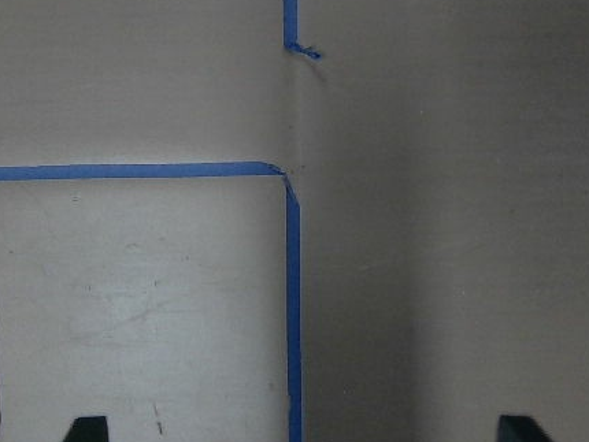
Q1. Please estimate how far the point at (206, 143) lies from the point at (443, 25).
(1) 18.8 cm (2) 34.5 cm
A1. (1)

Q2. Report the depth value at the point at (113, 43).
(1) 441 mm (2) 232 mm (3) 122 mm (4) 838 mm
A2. (1)

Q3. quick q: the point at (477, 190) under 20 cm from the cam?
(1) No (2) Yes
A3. (1)

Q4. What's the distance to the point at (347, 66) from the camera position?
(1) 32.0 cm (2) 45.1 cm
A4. (2)

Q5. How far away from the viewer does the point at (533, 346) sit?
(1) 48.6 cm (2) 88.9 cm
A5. (1)

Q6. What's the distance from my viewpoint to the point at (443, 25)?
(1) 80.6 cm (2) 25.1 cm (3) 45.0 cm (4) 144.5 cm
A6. (3)

